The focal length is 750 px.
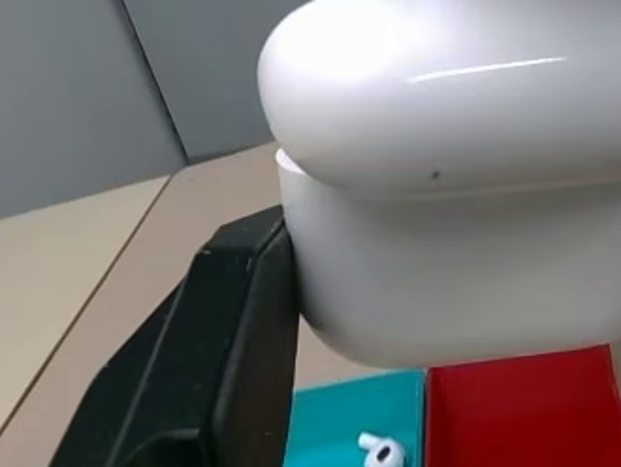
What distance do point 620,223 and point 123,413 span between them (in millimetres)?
57

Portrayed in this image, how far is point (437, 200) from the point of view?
8.1cm

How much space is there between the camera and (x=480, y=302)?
0.09 m

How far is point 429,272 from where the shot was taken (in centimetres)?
8.7

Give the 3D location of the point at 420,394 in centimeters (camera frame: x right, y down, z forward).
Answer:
(4.1, 6.0, 27.5)

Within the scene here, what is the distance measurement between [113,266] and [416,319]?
50.9 cm

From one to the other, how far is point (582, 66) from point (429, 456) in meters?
0.20

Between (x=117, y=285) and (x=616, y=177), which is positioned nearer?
(x=616, y=177)

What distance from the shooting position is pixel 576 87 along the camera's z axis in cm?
6.8

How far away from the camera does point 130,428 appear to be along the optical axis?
6.4cm

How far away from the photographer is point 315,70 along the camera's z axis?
7.1 cm

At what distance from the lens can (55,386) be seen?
0.44m

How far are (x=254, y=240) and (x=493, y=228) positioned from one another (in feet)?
0.09

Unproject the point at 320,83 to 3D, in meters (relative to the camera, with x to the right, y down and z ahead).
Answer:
(0.001, -0.014, 0.070)

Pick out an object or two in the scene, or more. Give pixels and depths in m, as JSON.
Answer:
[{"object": "white case", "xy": [512, 151], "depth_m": 0.070}]

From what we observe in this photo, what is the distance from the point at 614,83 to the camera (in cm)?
6.8

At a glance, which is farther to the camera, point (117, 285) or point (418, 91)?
point (117, 285)
